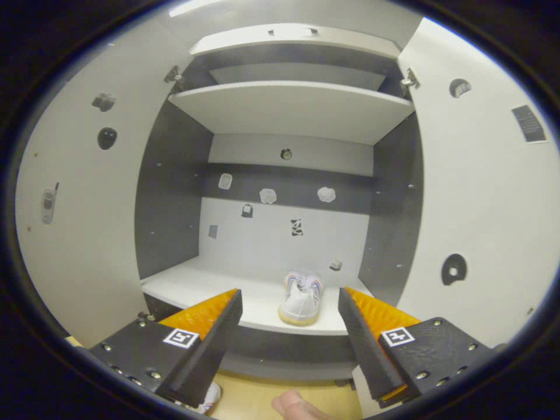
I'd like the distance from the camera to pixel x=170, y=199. It's roughly 39.5 cm from the lens.
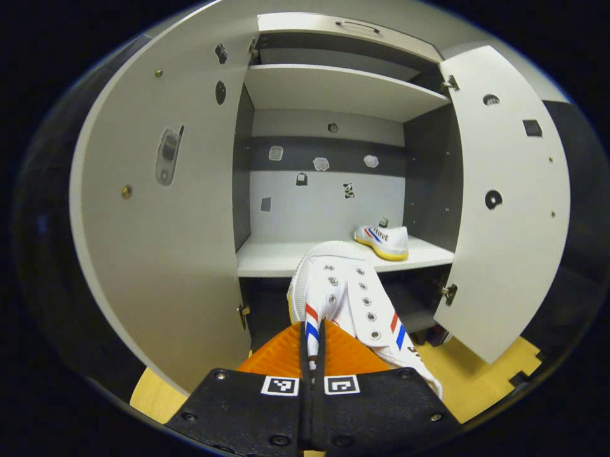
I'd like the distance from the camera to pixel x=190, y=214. It's roughly 17.1 cm from the lens.
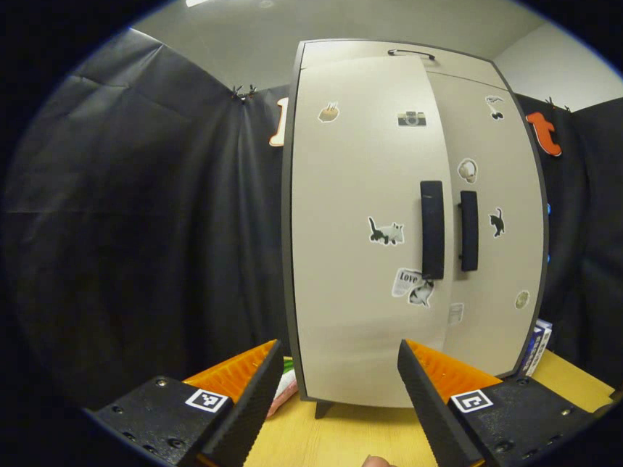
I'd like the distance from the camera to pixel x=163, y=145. It's roughly 54.1 cm from the lens.
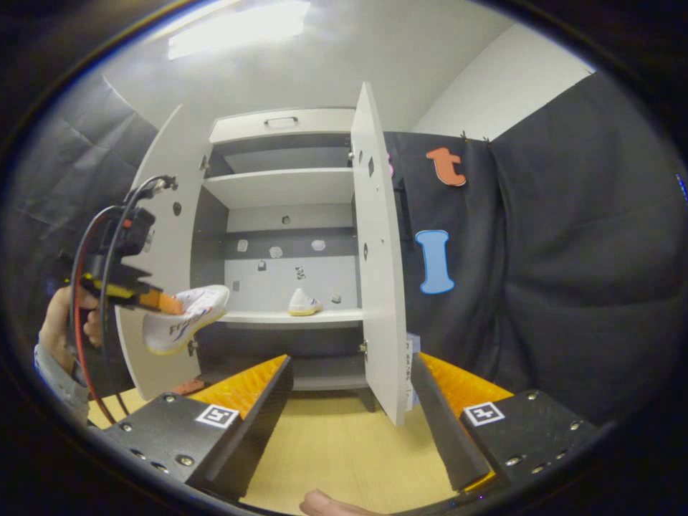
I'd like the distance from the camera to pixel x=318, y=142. It's roughly 67.2 cm from the lens.
